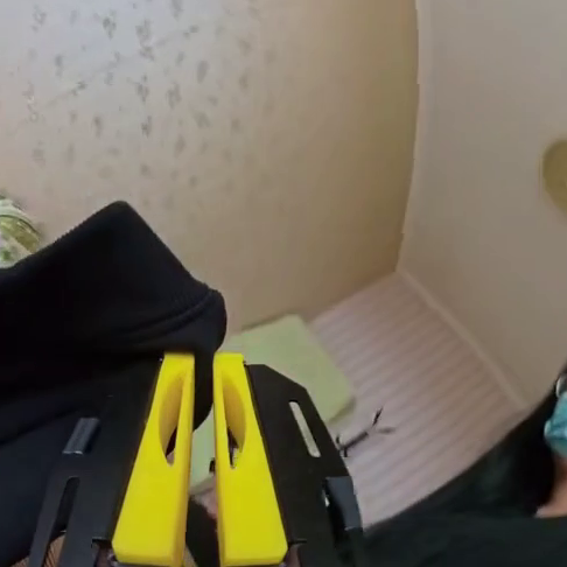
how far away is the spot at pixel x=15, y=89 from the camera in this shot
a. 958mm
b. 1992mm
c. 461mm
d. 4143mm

a.

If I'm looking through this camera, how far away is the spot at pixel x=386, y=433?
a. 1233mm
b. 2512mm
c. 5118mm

b.

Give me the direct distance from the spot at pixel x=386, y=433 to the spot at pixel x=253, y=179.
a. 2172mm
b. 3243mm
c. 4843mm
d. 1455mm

a.

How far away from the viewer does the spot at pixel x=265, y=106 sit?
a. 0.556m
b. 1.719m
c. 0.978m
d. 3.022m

b.

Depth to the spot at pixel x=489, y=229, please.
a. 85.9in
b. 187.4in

a.

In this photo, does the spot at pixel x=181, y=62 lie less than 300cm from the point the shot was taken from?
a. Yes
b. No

a.

